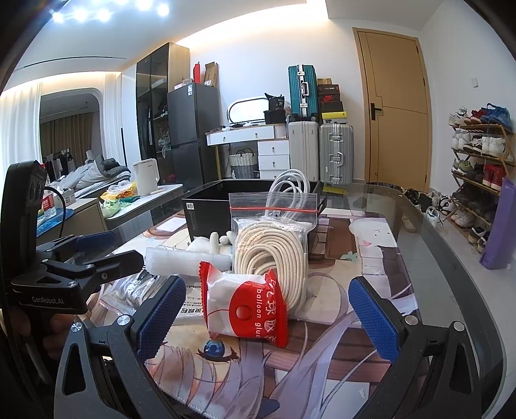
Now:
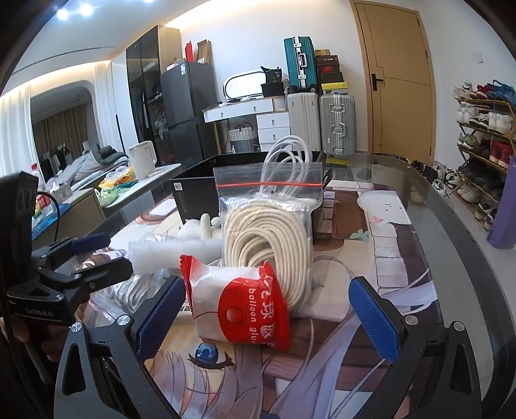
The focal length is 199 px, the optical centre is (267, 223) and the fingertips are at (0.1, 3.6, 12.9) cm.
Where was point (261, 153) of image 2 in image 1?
[263, 181]
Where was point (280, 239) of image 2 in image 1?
[281, 254]
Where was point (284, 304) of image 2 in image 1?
[284, 305]
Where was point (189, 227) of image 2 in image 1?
[198, 242]
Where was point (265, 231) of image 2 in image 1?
[270, 247]
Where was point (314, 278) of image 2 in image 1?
[308, 290]
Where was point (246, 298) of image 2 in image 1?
[254, 297]
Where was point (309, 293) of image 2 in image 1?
[304, 301]
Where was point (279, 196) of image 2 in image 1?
[282, 219]
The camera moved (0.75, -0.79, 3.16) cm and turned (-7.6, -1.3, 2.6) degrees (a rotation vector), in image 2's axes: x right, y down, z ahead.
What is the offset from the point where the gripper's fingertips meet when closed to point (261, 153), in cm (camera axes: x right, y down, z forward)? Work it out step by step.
Same point in image 1: (263, 181)
Lens distortion: small
With the camera's turn undone = (263, 181) rotated by (7.6, 1.3, -2.6) degrees = (265, 153)
Shift in x = 265 - 261 = 4 px, too small to triangulate
Estimated depth ≈ 29.0 cm
Right of the camera ≈ -1.0 cm
Down from the camera ≈ -10.7 cm
Offset = (right, down, depth) - fingertips = (-1.0, -10.7, 29.0) - (0.1, 3.6, 12.9) = (-1.1, -14.3, 16.1) cm
Between the fingers? no
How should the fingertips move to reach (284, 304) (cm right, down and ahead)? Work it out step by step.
Same point in image 1: (284, 305)
Lens distortion: small
With the camera's turn undone = (284, 305) rotated by (7.6, 1.3, -2.6) degrees = (291, 275)
Shift in y = 275 - 304 = -29 px
Pixels from centre = 275 - 223 = 52 px
Depth = (focal length × move down - pixels from centre × move ahead) / shift = (199 × (-0.79) - 52 × 3.16) / (-29) = (-157.21 - 164.32) / (-29) = -321.53 / (-29) = 11.1 cm
Right of the camera ≈ 1.0 cm
Down from the camera ≈ 4.8 cm
Offset = (right, down, depth) - fingertips = (1.0, 4.8, 11.1) - (0.1, 3.6, 12.9) = (0.9, 1.2, -1.8) cm
Between the fingers? yes
